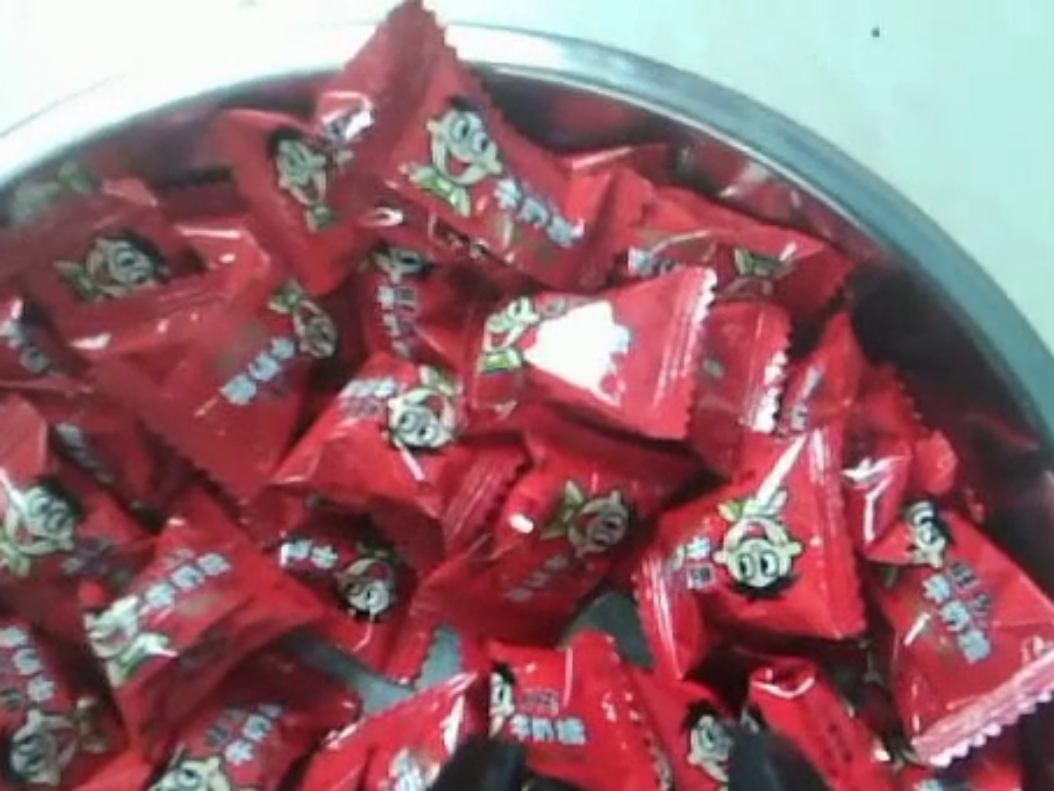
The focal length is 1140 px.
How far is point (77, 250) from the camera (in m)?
0.187
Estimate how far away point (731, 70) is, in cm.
22.2
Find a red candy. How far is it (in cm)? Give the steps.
Pixel: (985, 645)
Opposite edges: (889, 535), (1015, 717)
Size in the image = √((1015 − 889)² + (717 − 535)²) = 221 px
Actual size ≈ 3.3 cm
Depth = focal length × actual size / size in the image = 1140 × 3.3 / 221 = 17.0 cm
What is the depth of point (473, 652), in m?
0.199
